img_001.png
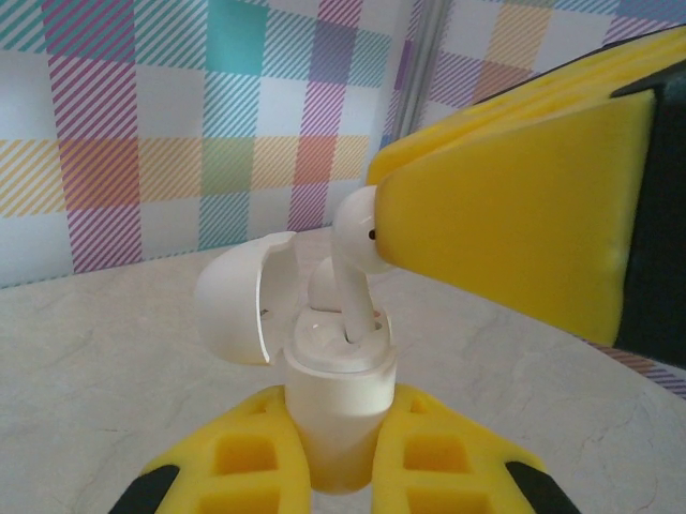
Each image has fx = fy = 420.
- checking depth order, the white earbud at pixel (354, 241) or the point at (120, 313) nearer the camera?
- The white earbud at pixel (354, 241).
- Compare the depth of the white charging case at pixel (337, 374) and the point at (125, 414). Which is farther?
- The point at (125, 414).
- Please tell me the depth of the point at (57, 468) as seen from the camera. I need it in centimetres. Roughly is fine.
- 32 cm.
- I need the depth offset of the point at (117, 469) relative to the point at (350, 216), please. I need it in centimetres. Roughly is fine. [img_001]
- 25 cm.
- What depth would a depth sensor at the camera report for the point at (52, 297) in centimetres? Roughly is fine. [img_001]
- 48 cm.
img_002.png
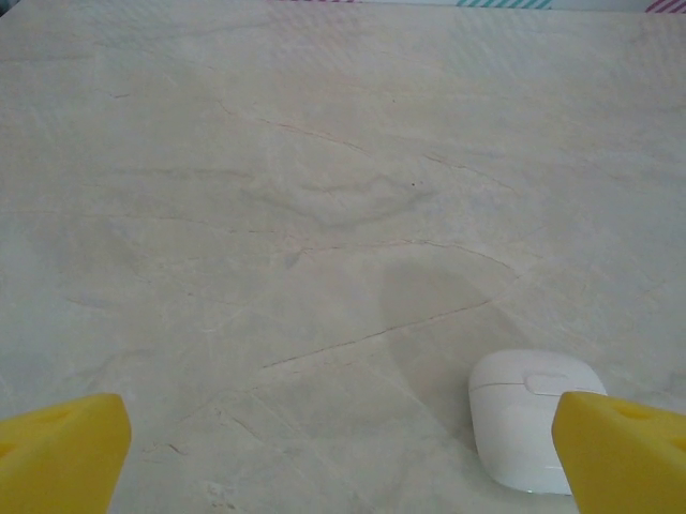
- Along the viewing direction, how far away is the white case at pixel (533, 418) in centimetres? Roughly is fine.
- 13 cm.
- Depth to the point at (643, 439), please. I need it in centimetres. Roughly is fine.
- 7 cm.
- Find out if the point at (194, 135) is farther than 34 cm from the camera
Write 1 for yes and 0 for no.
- 0
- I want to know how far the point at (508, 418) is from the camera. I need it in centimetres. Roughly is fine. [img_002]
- 13 cm.
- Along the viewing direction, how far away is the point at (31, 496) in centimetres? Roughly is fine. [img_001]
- 30 cm.
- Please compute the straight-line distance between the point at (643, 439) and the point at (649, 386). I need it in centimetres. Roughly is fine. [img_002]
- 11 cm.
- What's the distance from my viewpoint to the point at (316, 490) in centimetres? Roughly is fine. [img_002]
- 14 cm.
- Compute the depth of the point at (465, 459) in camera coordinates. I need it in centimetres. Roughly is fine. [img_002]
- 14 cm.
